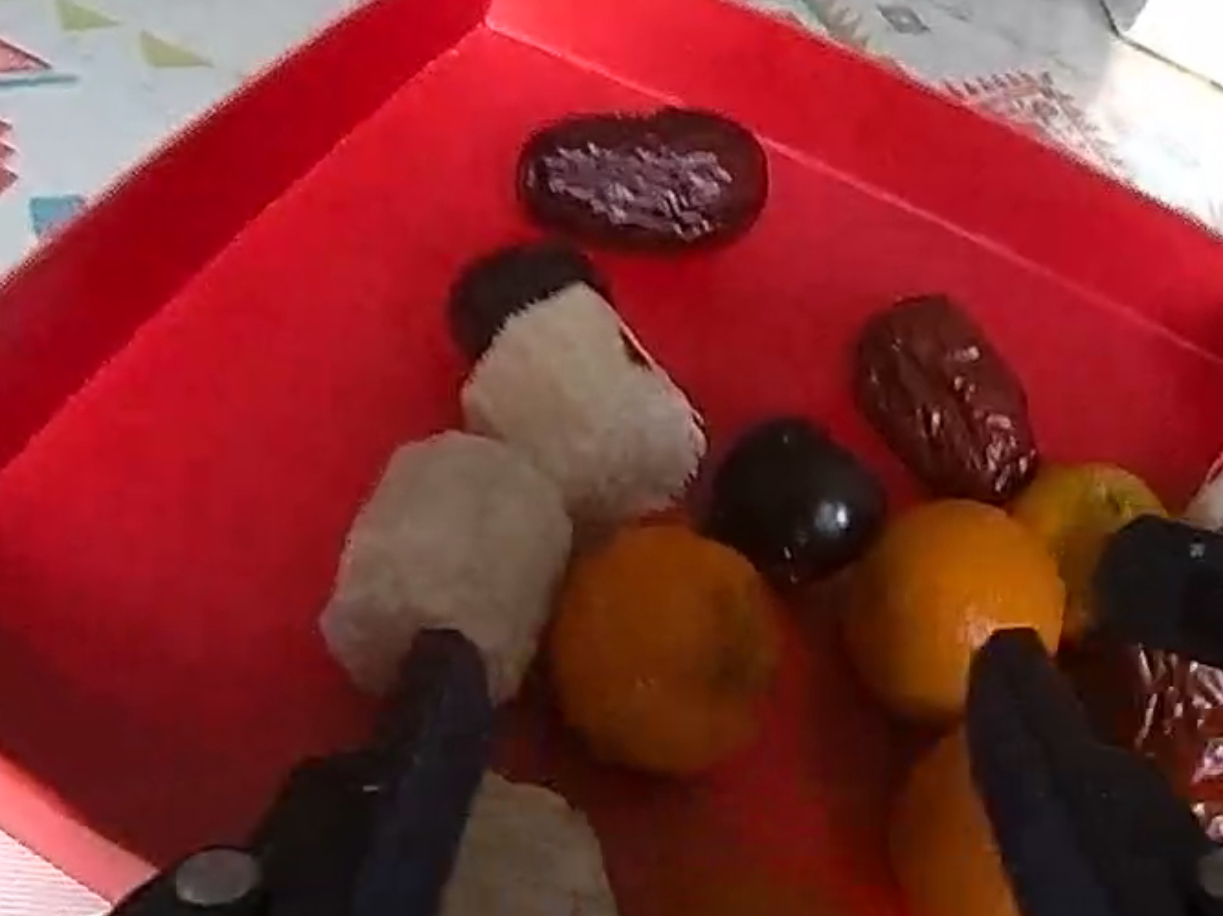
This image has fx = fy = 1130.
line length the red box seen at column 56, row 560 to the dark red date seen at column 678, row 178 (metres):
0.138
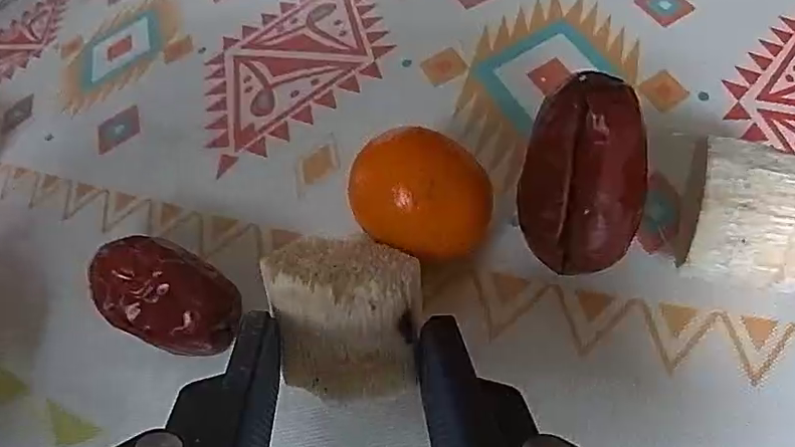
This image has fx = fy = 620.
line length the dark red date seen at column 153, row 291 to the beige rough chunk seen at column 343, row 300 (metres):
0.050
